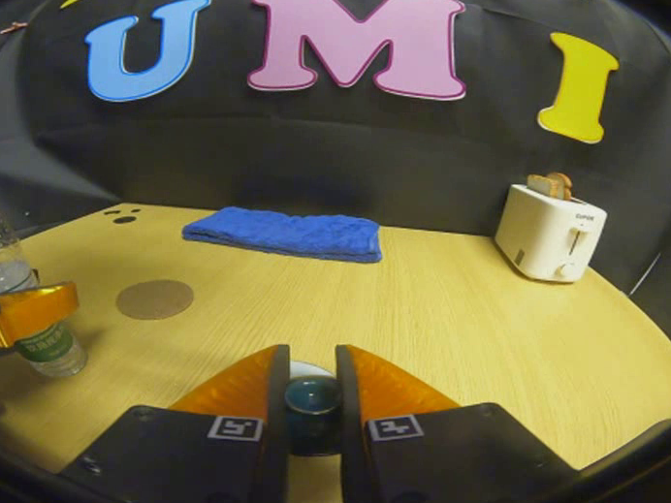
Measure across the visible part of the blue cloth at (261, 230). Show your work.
Actual size ≈ 34.7 cm
Opposite edges: (188, 224), (377, 241)
Apparent size = √((377 − 188)² + (241 − 224)²) = 190 px
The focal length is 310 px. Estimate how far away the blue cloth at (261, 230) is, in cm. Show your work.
Distance from the camera = focal length × actual size / apparent size = 310 × 34.7 / 190 = 56.6 cm
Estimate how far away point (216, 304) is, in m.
0.35
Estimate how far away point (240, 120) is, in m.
0.56
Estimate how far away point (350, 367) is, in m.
0.12
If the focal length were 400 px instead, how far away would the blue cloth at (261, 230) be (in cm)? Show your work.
Distance from the camera = focal length × actual size / apparent size = 400 × 34.7 / 190 = 73.1 cm
